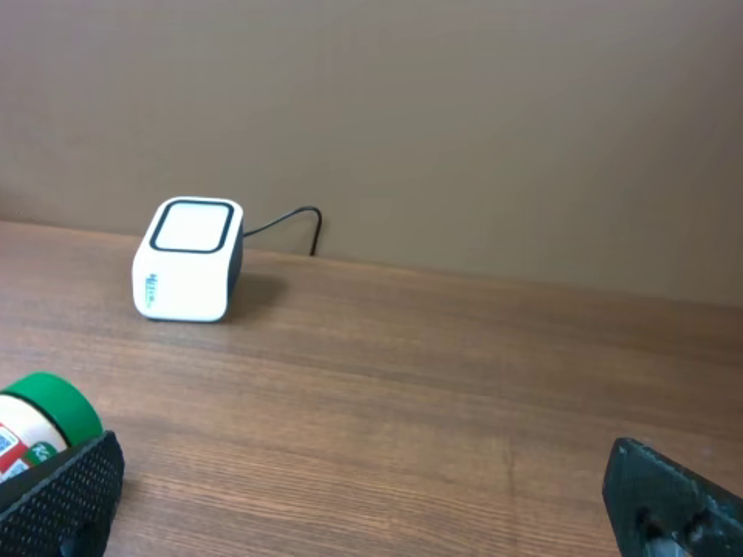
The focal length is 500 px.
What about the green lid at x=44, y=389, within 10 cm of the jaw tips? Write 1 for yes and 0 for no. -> 0
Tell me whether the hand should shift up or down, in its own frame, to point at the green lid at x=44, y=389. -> down
